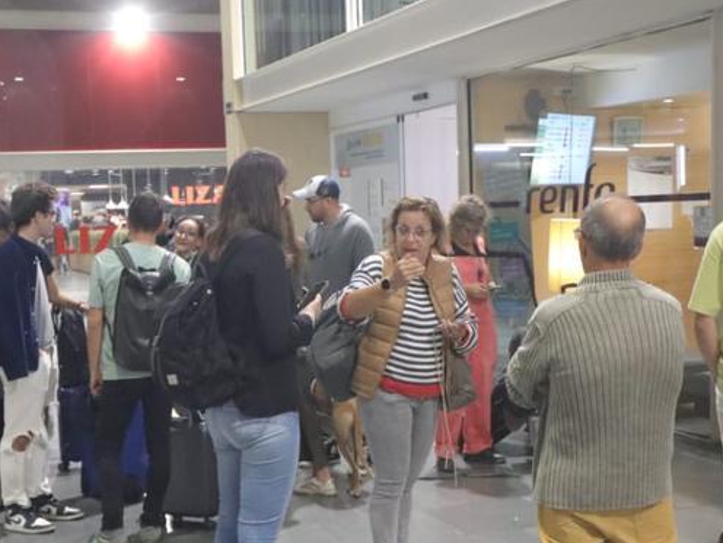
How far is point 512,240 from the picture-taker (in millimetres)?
9639

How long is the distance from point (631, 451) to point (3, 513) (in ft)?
13.6

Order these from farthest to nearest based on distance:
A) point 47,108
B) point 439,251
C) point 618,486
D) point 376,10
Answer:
point 47,108
point 376,10
point 439,251
point 618,486

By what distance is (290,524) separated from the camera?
5765 millimetres

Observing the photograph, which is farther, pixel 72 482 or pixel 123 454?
pixel 72 482

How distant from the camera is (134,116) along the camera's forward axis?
63.1 feet

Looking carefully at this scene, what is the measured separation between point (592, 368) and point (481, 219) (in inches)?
139

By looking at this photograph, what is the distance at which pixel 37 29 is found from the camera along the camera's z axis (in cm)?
1865

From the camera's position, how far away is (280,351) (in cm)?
346

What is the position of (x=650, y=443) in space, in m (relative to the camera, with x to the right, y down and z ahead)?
(0.76, 0.45, 2.98)

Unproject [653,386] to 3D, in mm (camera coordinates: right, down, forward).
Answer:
(767, 304, 2986)

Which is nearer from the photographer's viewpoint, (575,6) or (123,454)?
(123,454)

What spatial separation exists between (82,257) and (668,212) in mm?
7742

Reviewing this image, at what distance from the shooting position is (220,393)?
11.3 feet

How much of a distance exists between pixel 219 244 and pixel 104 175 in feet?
53.0

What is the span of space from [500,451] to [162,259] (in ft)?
10.8

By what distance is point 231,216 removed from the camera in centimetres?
356

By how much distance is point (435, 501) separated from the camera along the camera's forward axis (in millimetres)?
6205

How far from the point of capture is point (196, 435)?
5594 mm

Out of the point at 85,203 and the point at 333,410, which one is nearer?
the point at 333,410

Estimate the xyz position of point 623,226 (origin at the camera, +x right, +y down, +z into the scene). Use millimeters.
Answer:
(681, -113, 2989)

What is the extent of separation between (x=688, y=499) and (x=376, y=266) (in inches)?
110

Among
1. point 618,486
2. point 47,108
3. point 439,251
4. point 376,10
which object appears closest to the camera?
point 618,486
